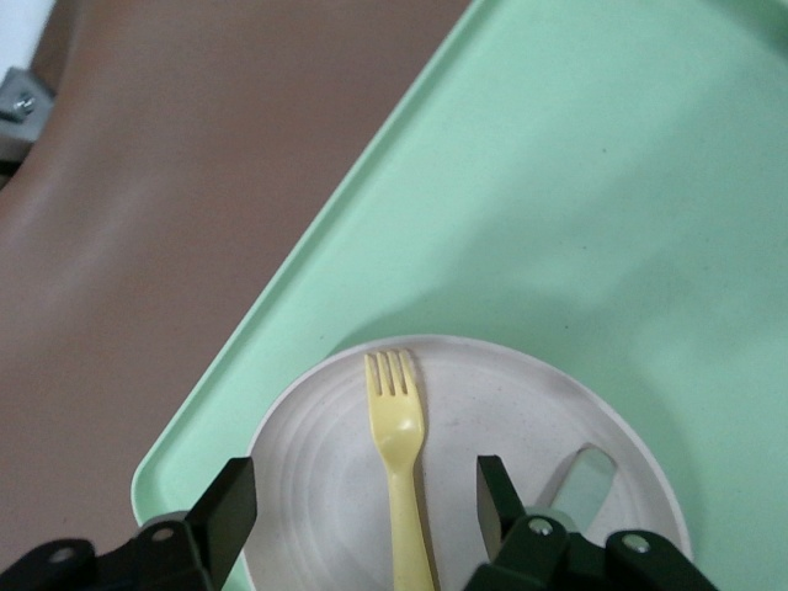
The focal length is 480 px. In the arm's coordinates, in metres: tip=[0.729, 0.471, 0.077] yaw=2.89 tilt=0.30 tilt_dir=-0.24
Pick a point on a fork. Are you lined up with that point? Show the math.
Fork: at (395, 405)
Where the gripper would land: (408, 413)
Gap right in the picture ~ -0.006 m
Gap up in the picture ~ 0.004 m
Picture right, in the arm's axes = (cos(yaw), sin(yaw)) = (cos(2.89), sin(2.89)) = (-0.969, 0.249)
Picture up, in the arm's axes = (-sin(yaw), cos(yaw)) = (-0.249, -0.969)
Move = gap right * picture right + gap up * picture up = -0.006 * (-0.969, 0.249) + 0.004 * (-0.249, -0.969) = (0.005, -0.005) m
Target = tip + move = (0.729, 0.471) + (0.005, -0.005) = (0.734, 0.466) m
Length of the move = sqrt(0.005**2 + (-0.005)**2) = 0.007 m
Lined up (within 0.02 m)? 0.007 < 0.02, so yes
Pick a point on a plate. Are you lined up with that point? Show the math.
Plate: at (496, 400)
Where the gripper would land: (408, 413)
Gap right in the picture ~ 0.039 m
Gap up in the picture ~ 0.007 m
Picture right, in the arm's axes = (cos(yaw), sin(yaw)) = (cos(2.89), sin(2.89)) = (-0.969, 0.249)
Picture up, in the arm's axes = (-sin(yaw), cos(yaw)) = (-0.249, -0.969)
Move = gap right * picture right + gap up * picture up = 0.039 * (-0.969, 0.249) + 0.007 * (-0.249, -0.969) = (-0.040, 0.003) m
Target = tip + move = (0.729, 0.471) + (-0.040, 0.003) = (0.689, 0.474) m
Length of the move = sqrt((-0.040)**2 + 0.003**2) = 0.040 m
Lined up (within 0.02 m)? 0.040 >= 0.02, so no
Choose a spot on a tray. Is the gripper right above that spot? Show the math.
Tray: at (568, 200)
Where the gripper would land: (408, 413)
Gap right in the picture ~ 0.068 m
Gap up in the picture ~ 0.095 m
Picture right, in the arm's axes = (cos(yaw), sin(yaw)) = (cos(2.89), sin(2.89)) = (-0.969, 0.249)
Picture up, in the arm's axes = (-sin(yaw), cos(yaw)) = (-0.249, -0.969)
Move = gap right * picture right + gap up * picture up = 0.068 * (-0.969, 0.249) + 0.095 * (-0.249, -0.969) = (-0.090, -0.075) m
Target = tip + move = (0.729, 0.471) + (-0.090, -0.075) = (0.639, 0.396) m
Length of the move = sqrt((-0.090)**2 + (-0.075)**2) = 0.117 m
Lined up (within 0.02 m)? 0.117 >= 0.02, so no
